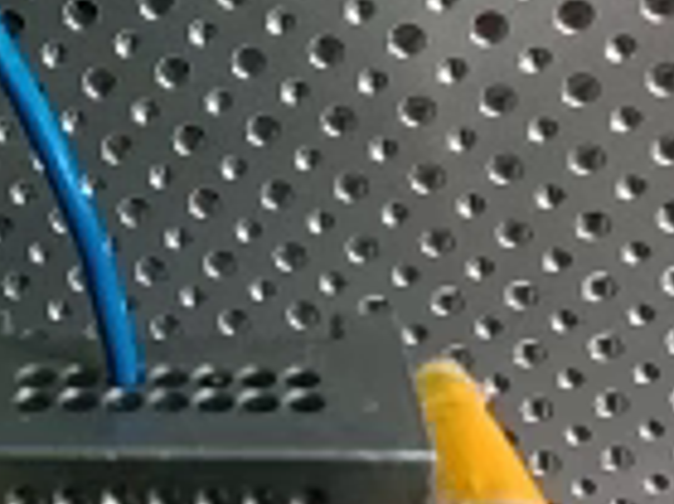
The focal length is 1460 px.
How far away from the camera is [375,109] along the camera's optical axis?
1.241 feet

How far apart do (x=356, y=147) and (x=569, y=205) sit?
5.8cm

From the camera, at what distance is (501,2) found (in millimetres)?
361

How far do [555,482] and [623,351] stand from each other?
5.1 centimetres

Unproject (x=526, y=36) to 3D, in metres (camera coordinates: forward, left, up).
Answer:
(0.366, -0.046, 0.053)

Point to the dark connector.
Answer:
(162,467)

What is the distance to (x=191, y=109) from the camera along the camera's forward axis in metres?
0.38

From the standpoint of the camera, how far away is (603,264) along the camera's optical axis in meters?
0.40

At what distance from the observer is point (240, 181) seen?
1.285 feet

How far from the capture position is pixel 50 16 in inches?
14.45

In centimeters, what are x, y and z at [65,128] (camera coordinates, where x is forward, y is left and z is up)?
(38.4, 7.2, 3.3)

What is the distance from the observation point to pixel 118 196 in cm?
39.6

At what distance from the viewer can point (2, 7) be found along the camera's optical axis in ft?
1.20
